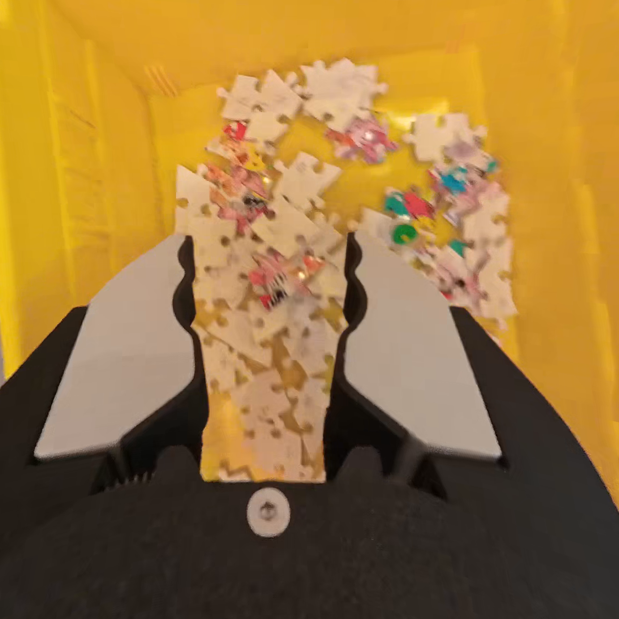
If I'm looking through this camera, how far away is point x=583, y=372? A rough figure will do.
7in
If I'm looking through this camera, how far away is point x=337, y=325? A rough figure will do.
8in
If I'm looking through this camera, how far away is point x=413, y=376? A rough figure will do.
3in
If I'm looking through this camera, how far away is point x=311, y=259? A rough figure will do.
7in
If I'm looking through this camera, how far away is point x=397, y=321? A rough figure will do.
4in
